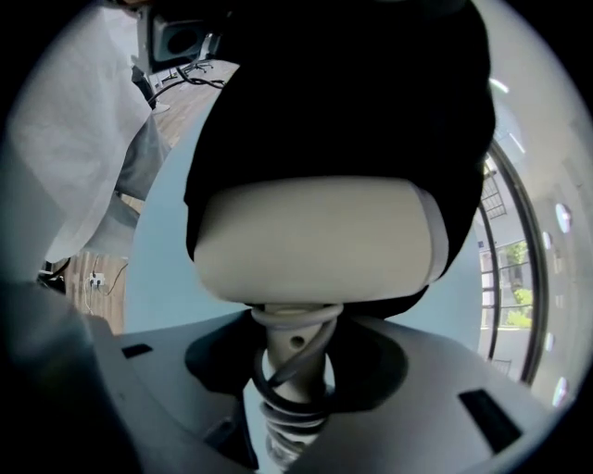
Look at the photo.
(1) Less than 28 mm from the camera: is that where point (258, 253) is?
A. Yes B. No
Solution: B. No
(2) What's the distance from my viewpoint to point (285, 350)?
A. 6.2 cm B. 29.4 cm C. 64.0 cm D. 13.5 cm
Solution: A. 6.2 cm
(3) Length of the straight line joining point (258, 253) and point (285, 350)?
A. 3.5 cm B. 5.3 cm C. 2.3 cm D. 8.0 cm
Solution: B. 5.3 cm
